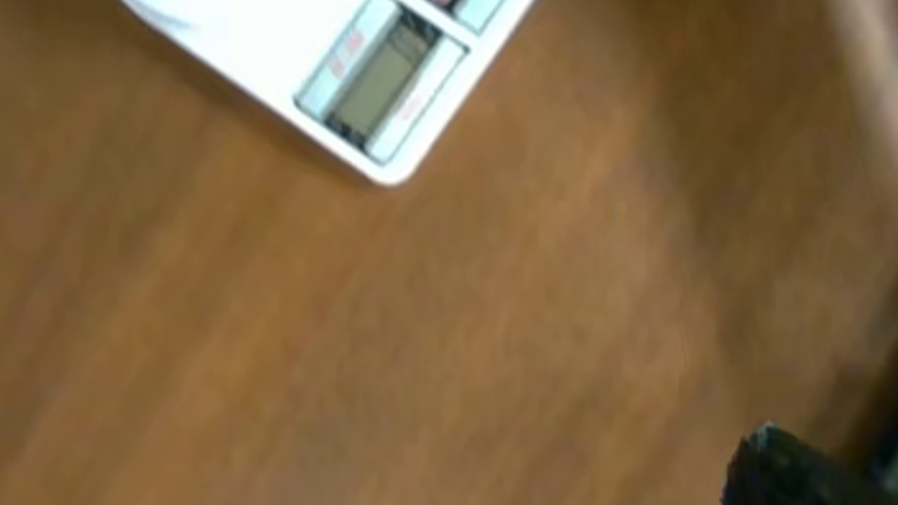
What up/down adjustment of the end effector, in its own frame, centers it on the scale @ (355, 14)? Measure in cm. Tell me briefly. Move 3.0 cm down.
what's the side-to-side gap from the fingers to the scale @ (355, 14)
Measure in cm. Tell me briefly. It comes to 0.1 cm to the right.
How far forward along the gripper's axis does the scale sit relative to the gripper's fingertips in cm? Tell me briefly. Roughly 30.3 cm.
